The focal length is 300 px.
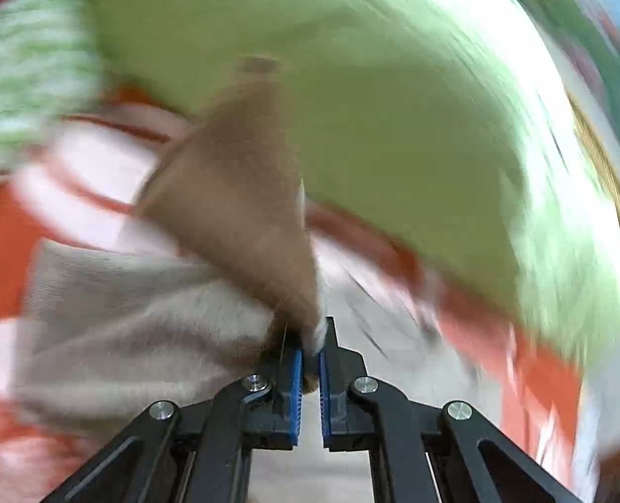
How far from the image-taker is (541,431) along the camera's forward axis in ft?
1.286

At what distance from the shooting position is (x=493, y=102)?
0.257 metres

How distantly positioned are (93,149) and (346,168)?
294 millimetres

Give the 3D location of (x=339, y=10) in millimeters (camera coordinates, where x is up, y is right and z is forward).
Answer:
(235, 28, 228)

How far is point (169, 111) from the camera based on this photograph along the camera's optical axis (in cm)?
33.5

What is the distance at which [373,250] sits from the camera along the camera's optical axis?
396 mm

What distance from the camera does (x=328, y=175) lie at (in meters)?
0.365

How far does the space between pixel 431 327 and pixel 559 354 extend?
456 millimetres

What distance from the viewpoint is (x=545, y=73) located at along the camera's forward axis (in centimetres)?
26.2

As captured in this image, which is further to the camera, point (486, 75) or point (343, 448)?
point (486, 75)

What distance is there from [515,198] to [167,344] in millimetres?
402

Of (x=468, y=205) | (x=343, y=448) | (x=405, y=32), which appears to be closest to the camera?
(x=343, y=448)

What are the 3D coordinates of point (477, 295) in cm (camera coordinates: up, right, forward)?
(-7.2, 26.7, 43.3)

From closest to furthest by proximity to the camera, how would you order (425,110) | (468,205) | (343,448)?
(343,448) → (425,110) → (468,205)

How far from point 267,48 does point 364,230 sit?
0.255 metres

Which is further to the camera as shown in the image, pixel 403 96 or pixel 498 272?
pixel 498 272

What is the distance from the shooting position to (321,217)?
15.10 inches

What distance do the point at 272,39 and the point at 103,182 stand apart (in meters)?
0.224

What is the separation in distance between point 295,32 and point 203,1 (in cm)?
11.5

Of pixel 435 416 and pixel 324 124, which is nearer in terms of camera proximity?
pixel 435 416

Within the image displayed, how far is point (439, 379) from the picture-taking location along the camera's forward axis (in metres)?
0.341

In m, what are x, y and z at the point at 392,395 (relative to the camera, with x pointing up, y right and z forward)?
(-0.038, 0.022, 0.072)

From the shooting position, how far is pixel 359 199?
38.0 cm
